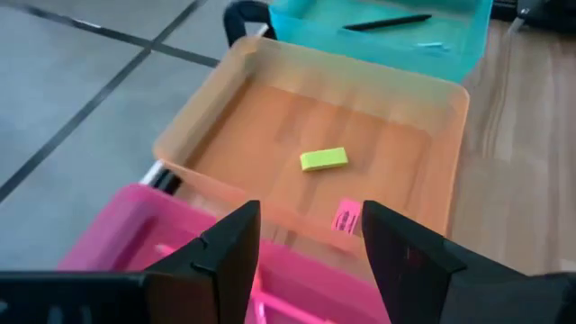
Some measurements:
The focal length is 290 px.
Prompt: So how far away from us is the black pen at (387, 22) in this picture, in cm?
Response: 42.4

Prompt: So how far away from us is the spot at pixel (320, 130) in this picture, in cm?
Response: 33.9

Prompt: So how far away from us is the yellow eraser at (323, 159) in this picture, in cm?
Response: 31.0

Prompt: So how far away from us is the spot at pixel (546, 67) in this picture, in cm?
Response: 37.0

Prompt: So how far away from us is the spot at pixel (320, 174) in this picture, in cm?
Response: 30.9

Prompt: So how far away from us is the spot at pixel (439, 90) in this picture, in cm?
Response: 28.8

